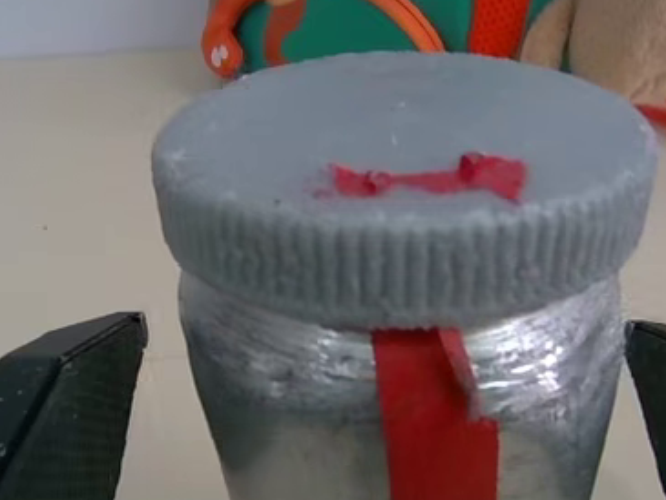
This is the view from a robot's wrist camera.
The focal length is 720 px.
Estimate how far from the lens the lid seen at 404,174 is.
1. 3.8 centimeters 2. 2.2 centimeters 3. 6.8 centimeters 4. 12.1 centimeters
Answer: 3.
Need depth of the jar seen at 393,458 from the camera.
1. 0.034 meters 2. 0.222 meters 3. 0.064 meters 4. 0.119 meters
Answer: 3.
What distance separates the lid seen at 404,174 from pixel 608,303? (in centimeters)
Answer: 2.5 centimeters
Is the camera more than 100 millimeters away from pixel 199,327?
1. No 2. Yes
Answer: 1.
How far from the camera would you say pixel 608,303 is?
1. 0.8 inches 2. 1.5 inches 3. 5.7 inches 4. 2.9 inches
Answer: 4.
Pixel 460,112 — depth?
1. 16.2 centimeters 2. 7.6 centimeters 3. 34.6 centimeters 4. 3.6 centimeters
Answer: 2.
